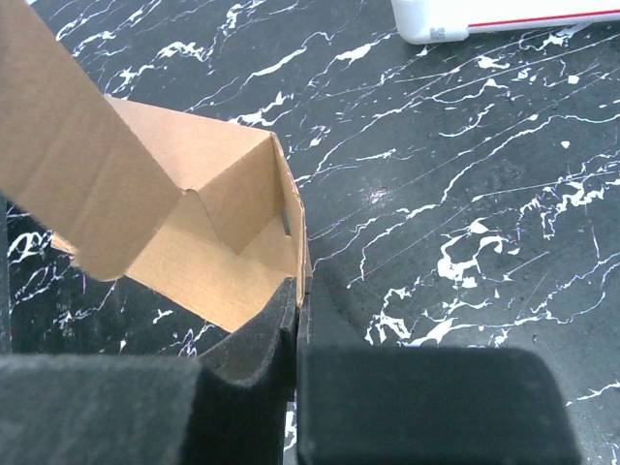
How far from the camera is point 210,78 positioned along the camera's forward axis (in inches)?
14.83

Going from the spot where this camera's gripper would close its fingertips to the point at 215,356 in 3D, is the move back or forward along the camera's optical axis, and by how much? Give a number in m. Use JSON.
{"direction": "back", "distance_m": 0.072}

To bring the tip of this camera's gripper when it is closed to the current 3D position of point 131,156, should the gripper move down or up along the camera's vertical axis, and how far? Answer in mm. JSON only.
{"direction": "up", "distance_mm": 44}

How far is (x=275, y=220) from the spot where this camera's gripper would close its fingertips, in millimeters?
56

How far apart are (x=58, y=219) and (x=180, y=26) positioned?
36.4cm

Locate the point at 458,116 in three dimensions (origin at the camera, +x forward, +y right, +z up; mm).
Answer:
(278, 100, 77)

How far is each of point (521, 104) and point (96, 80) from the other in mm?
399

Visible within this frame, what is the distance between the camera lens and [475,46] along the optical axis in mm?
295

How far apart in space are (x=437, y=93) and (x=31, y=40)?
0.251 m

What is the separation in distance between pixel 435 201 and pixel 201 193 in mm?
154

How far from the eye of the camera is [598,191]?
0.229 m

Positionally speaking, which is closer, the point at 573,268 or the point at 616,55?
the point at 573,268

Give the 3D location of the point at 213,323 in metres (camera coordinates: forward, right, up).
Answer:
(0.274, -0.062, -0.059)

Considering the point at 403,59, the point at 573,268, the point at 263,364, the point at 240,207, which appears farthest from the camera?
the point at 403,59

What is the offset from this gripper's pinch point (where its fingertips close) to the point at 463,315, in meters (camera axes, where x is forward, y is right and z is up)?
(0.078, 0.088, -0.026)

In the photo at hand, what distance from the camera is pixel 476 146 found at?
265mm

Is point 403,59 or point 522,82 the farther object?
point 403,59

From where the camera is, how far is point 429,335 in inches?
9.04

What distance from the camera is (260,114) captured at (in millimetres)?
339

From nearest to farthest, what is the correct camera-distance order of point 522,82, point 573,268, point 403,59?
point 573,268, point 522,82, point 403,59

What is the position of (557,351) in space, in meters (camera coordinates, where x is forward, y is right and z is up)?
(0.206, 0.125, -0.060)

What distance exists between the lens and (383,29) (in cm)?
33.2

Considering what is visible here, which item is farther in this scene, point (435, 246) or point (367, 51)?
point (367, 51)

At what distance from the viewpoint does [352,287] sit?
10.08 inches

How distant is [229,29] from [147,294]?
25.5 cm

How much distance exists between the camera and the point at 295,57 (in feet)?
1.154

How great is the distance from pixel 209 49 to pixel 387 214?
24.8 cm
